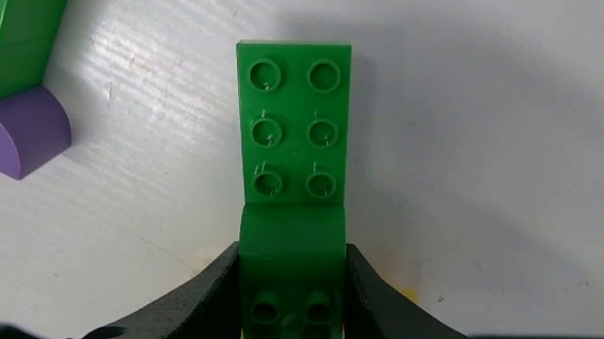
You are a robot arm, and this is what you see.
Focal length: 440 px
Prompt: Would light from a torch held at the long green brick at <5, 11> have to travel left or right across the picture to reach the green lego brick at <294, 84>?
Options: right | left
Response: right

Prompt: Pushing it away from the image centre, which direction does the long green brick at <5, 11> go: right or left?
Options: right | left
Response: left

